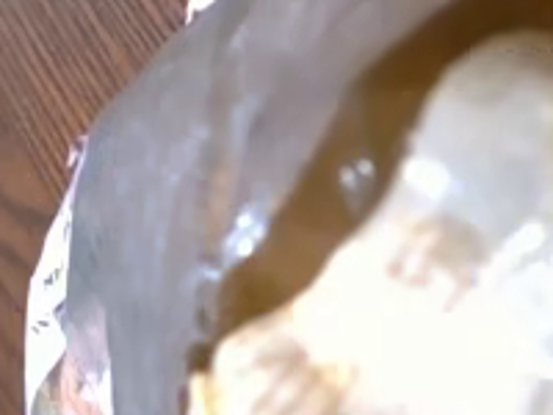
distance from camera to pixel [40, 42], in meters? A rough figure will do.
0.20 m.
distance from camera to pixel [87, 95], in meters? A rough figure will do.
0.19 m.
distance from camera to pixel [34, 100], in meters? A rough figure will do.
0.20 m.
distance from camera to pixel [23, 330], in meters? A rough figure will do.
0.22 m.
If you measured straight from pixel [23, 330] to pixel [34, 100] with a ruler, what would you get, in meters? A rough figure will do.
0.06 m.
